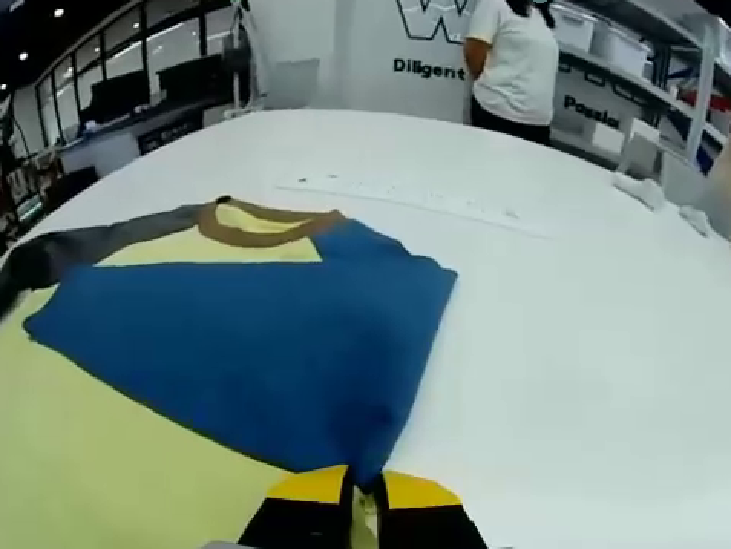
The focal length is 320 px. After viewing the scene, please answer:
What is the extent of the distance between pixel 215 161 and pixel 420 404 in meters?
0.474

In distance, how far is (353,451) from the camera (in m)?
0.110

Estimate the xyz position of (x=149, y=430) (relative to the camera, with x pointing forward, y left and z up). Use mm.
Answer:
(113, 102, -69)

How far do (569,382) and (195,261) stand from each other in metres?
0.260

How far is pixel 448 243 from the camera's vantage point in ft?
0.844

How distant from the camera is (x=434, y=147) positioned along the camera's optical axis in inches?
20.64

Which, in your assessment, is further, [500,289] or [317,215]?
[317,215]

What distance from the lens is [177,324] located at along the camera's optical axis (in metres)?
0.152

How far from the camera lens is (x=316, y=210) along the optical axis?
0.295m

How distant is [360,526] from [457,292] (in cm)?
15.3

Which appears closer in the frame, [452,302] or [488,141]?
[452,302]

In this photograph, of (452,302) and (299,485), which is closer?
(299,485)

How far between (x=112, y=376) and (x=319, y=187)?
10.69 inches

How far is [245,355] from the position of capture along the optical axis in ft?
0.462

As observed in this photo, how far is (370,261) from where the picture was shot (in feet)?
0.660

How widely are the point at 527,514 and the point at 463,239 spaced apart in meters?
0.212

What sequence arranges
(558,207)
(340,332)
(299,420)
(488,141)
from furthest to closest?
(488,141) > (558,207) > (340,332) > (299,420)

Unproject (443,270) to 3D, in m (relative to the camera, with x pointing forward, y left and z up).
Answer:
(0.207, -0.051, 0.003)

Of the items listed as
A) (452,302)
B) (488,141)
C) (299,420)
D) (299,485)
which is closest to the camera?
(299,485)

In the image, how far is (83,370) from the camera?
134 mm

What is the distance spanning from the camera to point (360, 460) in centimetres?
10.6

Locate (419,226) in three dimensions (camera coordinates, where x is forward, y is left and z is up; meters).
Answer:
(0.278, -0.047, 0.043)
